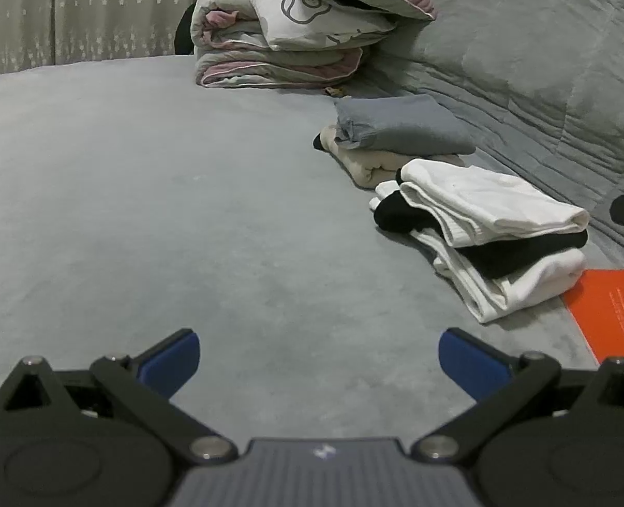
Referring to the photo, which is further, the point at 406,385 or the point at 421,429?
the point at 406,385

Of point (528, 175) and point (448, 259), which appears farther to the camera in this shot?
point (528, 175)

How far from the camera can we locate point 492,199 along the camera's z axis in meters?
0.36

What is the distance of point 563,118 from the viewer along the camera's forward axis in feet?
1.83

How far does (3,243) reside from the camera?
1.023 feet

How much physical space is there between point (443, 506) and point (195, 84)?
1.07 metres

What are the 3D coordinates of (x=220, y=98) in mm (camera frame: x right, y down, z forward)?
(-218, -362, 831)

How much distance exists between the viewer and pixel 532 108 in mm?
616

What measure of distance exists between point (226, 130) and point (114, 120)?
0.23m

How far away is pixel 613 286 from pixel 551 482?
1.623ft

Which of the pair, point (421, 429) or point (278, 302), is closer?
point (421, 429)

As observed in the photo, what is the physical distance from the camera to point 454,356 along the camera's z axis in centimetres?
12.6

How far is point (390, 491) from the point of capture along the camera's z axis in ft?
0.16

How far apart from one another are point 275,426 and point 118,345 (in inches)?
5.12

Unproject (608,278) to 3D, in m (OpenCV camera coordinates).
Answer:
(0.393, 0.038, 0.397)

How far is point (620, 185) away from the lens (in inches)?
19.13

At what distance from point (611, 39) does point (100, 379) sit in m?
0.82

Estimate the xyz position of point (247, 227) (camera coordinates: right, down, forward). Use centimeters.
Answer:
(-6.9, -2.8, 40.6)

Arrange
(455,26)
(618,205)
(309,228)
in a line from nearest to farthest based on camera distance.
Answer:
1. (618,205)
2. (309,228)
3. (455,26)

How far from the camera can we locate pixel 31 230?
1.102ft

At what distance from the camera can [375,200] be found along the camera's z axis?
0.48 m

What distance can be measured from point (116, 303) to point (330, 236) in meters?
0.23

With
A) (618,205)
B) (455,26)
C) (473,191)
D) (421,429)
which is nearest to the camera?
(618,205)
